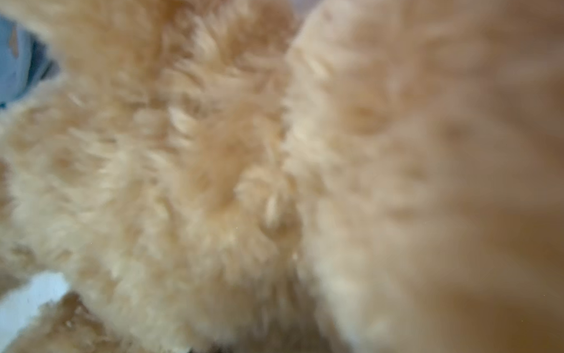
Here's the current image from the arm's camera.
Camera-to-surface at <225, 80> range (inches)? About 2.5 in
Is the surface at <164, 76> out past 4 in from the camera? Return a boolean. False
What is the distance between the camera and the surface at <188, 146> (inches)? About 2.5 in
What depth does the camera see the surface at <147, 90> at (inches)? About 2.6 in
